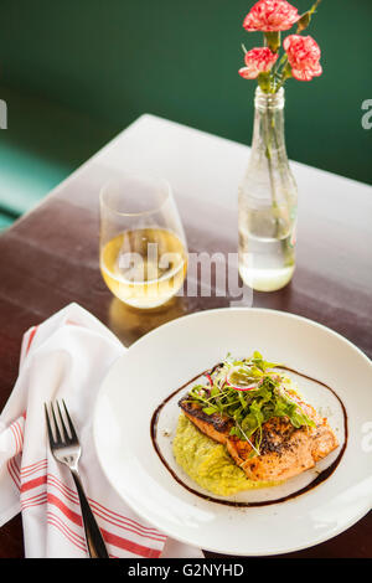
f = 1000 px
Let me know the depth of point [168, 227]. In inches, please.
36.3 inches
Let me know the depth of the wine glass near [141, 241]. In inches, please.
36.9 inches
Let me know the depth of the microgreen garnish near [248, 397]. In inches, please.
31.8 inches
